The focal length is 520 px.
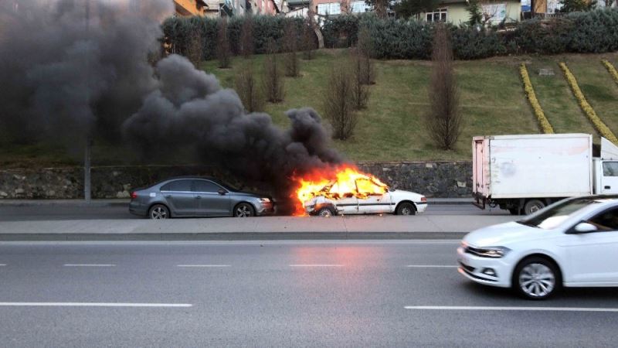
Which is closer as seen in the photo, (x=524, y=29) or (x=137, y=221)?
(x=137, y=221)

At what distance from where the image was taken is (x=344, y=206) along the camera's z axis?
13898 mm

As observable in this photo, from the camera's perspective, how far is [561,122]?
92.4ft

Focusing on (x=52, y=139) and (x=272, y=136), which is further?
(x=52, y=139)

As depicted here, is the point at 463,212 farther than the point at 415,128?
No

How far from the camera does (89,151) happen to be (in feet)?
65.3

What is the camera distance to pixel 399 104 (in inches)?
1194

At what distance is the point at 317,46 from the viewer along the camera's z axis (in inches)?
1614

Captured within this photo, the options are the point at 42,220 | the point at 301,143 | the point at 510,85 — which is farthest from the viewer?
the point at 510,85

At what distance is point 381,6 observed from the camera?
157ft

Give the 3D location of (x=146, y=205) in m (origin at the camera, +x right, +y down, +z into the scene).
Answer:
(-4.36, 0.84, 13.92)

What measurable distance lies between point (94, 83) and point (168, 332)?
1696 centimetres

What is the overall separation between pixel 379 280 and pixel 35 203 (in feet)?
57.7

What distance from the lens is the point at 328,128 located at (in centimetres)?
2148

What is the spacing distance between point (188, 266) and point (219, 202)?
19.8ft

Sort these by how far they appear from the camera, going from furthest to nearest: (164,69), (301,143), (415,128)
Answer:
(415,128) > (164,69) > (301,143)

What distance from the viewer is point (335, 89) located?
2620cm

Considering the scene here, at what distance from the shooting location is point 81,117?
18.9m

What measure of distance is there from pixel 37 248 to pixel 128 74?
12.2 m

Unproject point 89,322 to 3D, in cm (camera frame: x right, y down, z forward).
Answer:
(-217, 147, 511)

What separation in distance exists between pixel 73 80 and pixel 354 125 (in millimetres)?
13063

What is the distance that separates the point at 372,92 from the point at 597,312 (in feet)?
89.1

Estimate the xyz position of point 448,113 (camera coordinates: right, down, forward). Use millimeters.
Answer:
(6708, -2917, 24953)
